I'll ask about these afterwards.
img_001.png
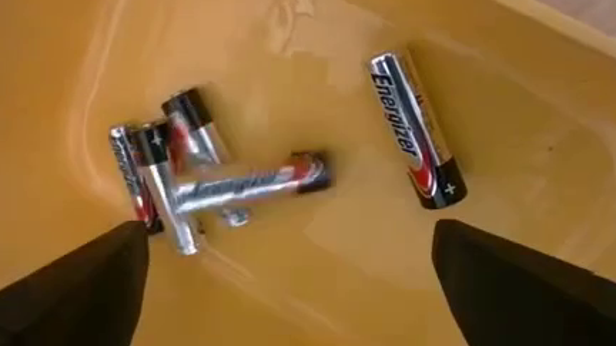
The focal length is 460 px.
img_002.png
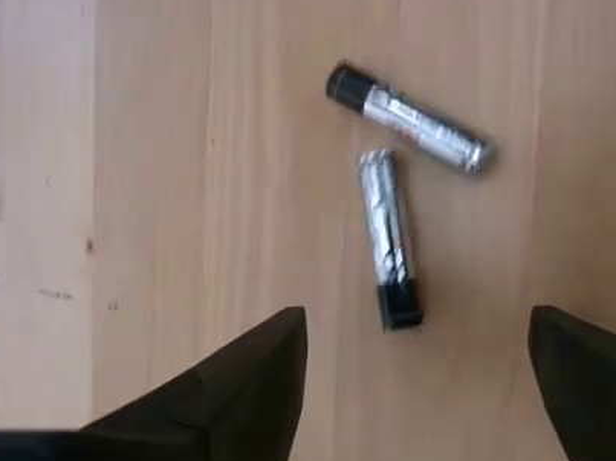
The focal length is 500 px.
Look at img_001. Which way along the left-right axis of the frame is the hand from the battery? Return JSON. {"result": "left"}
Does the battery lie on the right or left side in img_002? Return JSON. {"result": "right"}
